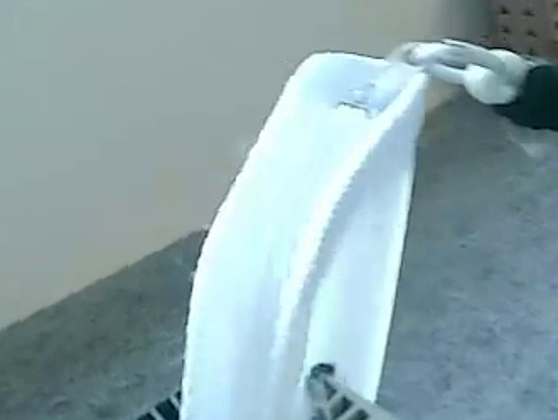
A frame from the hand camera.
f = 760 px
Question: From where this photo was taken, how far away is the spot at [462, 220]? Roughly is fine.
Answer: 49 cm

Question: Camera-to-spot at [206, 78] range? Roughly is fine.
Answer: 55 cm

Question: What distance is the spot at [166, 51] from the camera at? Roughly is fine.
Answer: 52 cm

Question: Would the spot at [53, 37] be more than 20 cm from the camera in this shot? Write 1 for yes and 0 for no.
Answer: 1

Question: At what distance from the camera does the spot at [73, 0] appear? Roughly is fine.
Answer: 48 cm

